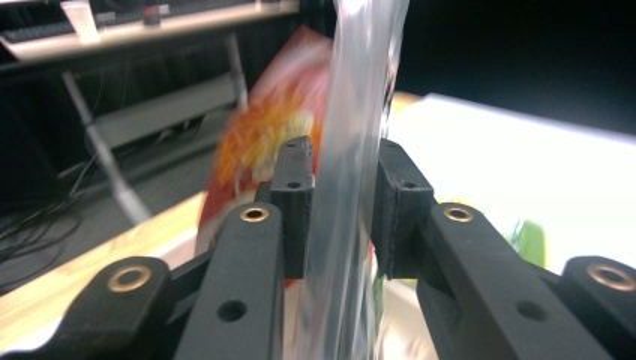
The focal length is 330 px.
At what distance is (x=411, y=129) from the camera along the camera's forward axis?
53.9 centimetres

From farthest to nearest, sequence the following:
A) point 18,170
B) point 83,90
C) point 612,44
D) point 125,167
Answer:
point 125,167
point 83,90
point 18,170
point 612,44

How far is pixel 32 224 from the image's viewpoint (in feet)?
4.676

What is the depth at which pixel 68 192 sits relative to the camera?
1.521 metres

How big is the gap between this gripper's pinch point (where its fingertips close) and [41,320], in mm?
354

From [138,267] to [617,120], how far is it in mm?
724

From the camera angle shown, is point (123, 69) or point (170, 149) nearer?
point (123, 69)

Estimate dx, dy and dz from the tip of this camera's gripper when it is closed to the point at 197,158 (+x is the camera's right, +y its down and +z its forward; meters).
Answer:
(-0.691, -0.121, 1.739)

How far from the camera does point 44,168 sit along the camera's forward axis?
1.372 metres

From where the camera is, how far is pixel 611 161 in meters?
0.434

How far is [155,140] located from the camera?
2006mm

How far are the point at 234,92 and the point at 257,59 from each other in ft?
2.204

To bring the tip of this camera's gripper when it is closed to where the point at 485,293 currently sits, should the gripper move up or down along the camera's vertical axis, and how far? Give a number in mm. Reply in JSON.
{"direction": "down", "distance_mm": 23}

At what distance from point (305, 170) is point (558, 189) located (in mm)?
417

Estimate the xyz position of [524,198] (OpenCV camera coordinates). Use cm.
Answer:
(24.1, 2.2, 37.8)

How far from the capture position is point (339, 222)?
0.288 feet

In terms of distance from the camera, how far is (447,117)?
56.8 cm

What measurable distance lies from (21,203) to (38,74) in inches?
33.56

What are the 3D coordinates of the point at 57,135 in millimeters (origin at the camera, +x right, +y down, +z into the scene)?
(-1212, -207, 1502)

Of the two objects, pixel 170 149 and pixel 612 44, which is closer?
pixel 612 44

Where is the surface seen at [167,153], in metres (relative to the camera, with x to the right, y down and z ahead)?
(-0.886, -0.156, 1.907)

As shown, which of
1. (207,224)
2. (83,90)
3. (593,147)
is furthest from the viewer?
(83,90)

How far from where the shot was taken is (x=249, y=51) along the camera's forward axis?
2345 millimetres

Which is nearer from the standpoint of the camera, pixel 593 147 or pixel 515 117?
pixel 593 147

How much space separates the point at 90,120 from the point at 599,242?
1656 millimetres

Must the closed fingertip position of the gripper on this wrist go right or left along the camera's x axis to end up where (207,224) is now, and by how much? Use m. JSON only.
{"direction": "left", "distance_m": 0.059}

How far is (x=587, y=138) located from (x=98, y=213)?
1724mm
